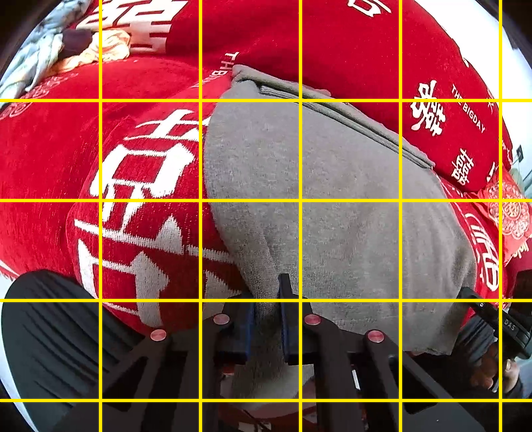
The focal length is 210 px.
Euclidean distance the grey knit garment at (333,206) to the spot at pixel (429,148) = 25.3 in.
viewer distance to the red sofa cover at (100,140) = 5.0 in.
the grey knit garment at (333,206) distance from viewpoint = 5.8 in.
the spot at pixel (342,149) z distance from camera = 7.8 in.
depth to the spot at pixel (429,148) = 19.1 in.
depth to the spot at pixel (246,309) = 3.3 in.
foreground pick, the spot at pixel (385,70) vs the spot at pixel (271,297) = The spot at pixel (271,297).
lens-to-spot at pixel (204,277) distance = 4.6 in.
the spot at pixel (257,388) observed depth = 3.7 in.
